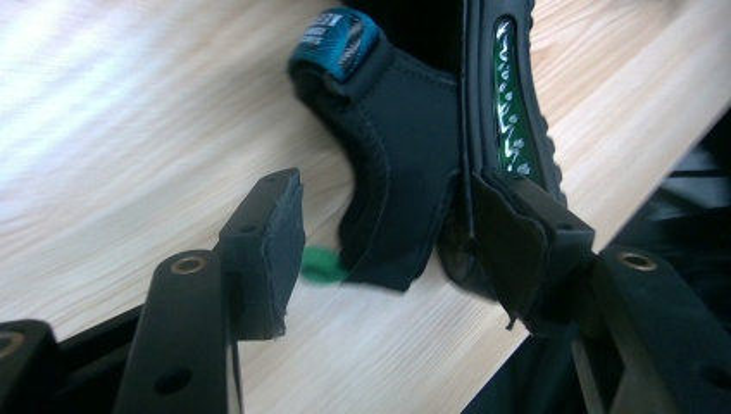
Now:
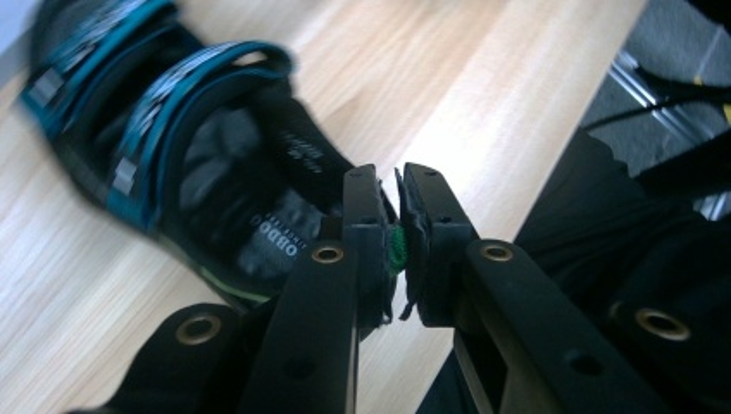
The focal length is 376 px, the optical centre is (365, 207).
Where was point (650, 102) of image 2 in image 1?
hidden
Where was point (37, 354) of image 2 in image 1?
[233, 150]
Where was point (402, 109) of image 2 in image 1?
[575, 76]
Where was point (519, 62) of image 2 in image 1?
[660, 81]
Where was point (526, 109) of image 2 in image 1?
[654, 122]
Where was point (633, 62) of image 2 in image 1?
hidden
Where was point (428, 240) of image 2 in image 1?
on the gripper
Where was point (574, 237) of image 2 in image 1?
hidden
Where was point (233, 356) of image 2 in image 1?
on the gripper
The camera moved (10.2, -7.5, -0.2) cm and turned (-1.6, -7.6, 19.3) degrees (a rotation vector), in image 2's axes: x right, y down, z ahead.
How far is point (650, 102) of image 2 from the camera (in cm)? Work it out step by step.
Same point in image 1: hidden, so can't triangulate
Depth ~ 98.9 cm
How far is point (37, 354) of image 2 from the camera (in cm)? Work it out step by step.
Same point in image 1: (233, 150)
Lens distortion: small
Corrected for the turn = (233, 150) rotated by (1.6, 7.6, -19.3) degrees = (273, 179)
Disparity in x = 273 - 37 = 236 px
Pixels from centre = 273 - 365 = -92 px
Depth = (focal length * move right - pixels from centre * move ahead) / disparity = (376 * 10.2 - (-92) * (-0.2)) / 236 = (3835.2 - 18.4) / 236 = 3816.8 / 236 = 16.2 cm
